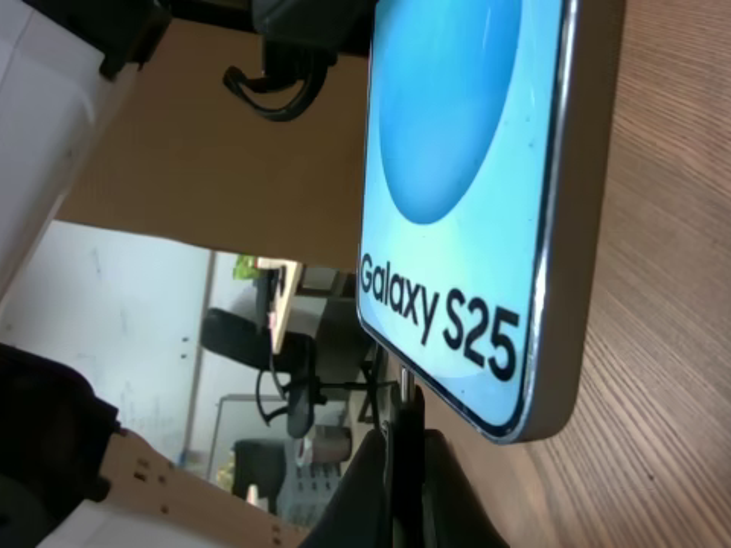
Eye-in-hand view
(1) Please compare the spot at pixel (134,340) and the spot at pixel (609,391) and say which is nearer to the camera.
Solution: spot at pixel (609,391)
(2) Going by depth from the camera, is the spot at pixel (151,361) the nearer one relative to the spot at pixel (188,46)? Yes or no?
Solution: no
(3) What's the camera's distance to the spot at pixel (425,478), in mm? No need to be exact. Number only.
Solution: 71
(4) Depth to the spot at pixel (290,286), please. (in mm) No need to be exact. Number only.
Solution: 1930
(5) how far between the spot at pixel (134,340) and the spot at pixel (287,180)
(in mm) No need to be exact. Number only.
Solution: 1940
